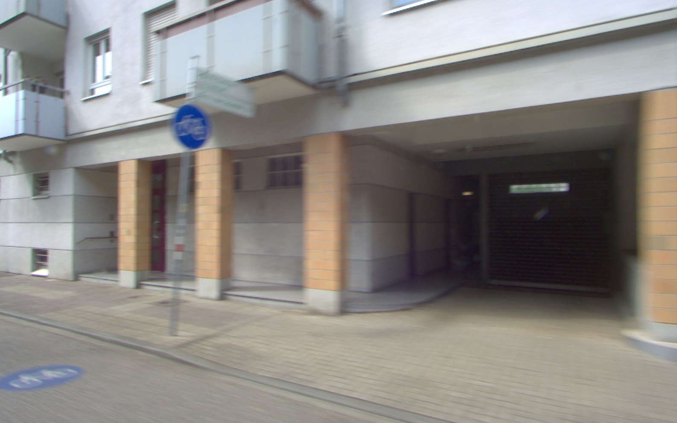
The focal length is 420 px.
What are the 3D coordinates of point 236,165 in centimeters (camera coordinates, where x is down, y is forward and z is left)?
(-103, 957, 236)

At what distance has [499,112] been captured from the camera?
563 centimetres

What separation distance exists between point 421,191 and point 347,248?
13.7 ft

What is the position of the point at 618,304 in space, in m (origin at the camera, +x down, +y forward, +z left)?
(1.54, 7.53, -4.78)

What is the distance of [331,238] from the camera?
6.68 meters

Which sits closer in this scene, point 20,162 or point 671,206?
point 671,206

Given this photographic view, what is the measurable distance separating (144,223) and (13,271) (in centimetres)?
603

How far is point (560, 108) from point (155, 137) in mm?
7555

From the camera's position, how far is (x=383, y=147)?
27.8 feet

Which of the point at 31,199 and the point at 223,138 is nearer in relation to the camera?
the point at 223,138

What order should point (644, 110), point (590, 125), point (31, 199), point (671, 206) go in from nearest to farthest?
point (671, 206) < point (644, 110) < point (590, 125) < point (31, 199)

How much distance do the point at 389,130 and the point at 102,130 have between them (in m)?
7.13

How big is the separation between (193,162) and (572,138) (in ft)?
27.1

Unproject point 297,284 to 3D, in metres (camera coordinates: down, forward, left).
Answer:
(1.42, 8.53, 0.84)

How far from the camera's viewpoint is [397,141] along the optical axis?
8.63 metres

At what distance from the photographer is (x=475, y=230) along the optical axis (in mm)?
14030

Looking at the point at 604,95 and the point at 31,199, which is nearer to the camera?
the point at 604,95

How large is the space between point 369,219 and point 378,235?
0.47 m

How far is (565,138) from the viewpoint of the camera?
27.8 ft

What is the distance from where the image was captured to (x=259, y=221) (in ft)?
29.9

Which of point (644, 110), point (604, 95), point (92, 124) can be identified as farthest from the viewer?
point (92, 124)

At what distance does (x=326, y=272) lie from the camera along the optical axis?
22.0 feet

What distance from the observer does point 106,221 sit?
36.7ft
